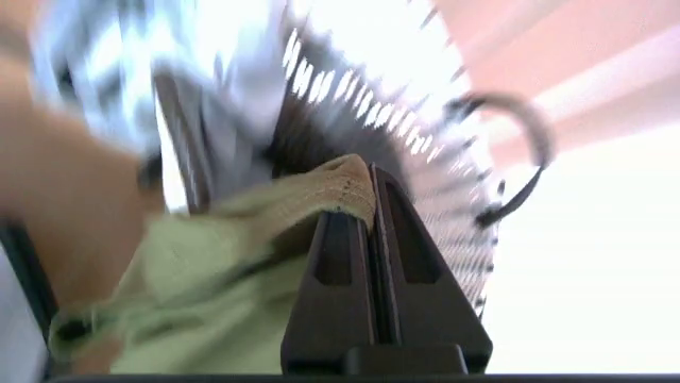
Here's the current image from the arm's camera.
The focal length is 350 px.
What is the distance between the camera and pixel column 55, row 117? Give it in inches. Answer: 22.4
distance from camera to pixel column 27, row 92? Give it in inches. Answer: 21.9
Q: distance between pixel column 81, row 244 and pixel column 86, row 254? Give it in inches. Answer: 0.8
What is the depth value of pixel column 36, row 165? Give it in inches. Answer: 21.6
